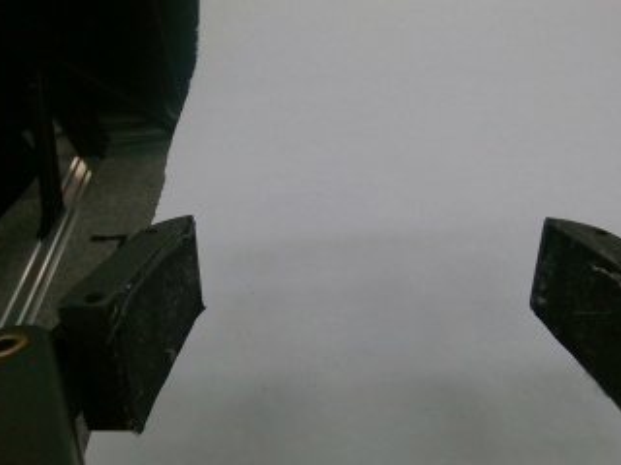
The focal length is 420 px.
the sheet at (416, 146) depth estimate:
213 millimetres
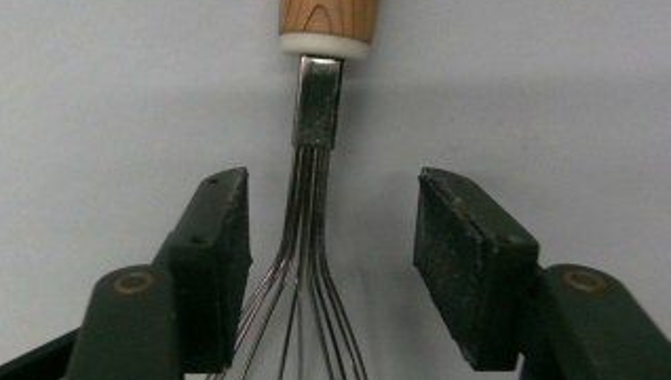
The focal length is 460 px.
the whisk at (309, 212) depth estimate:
112 millimetres
